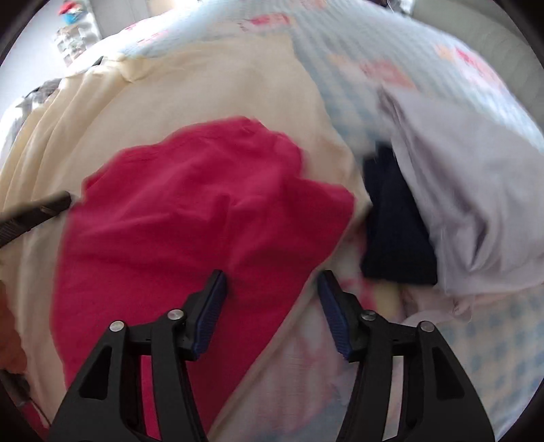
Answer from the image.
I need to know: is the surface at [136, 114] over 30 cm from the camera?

No.

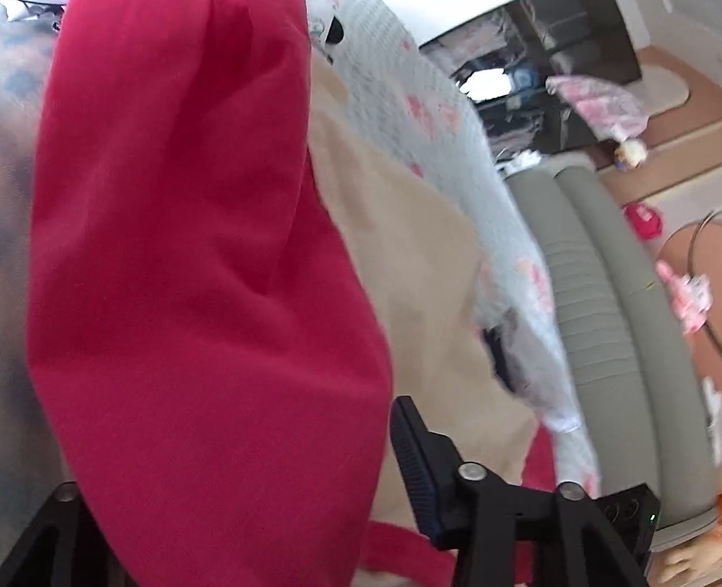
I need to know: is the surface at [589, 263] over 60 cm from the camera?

Yes.

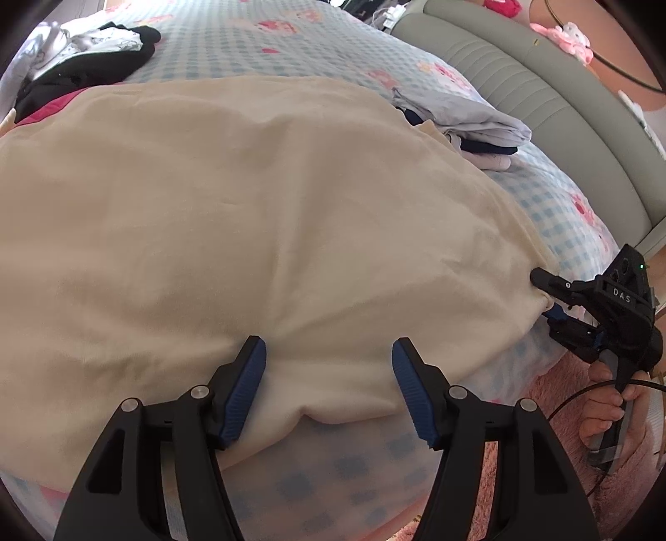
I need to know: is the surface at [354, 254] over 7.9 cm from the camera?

Yes.

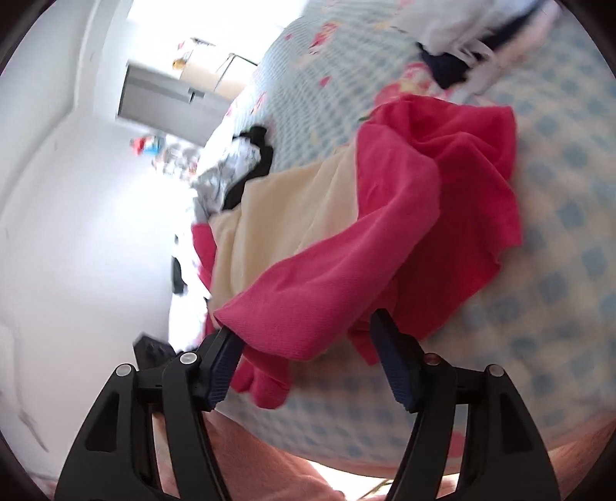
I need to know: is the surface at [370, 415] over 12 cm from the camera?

Yes.

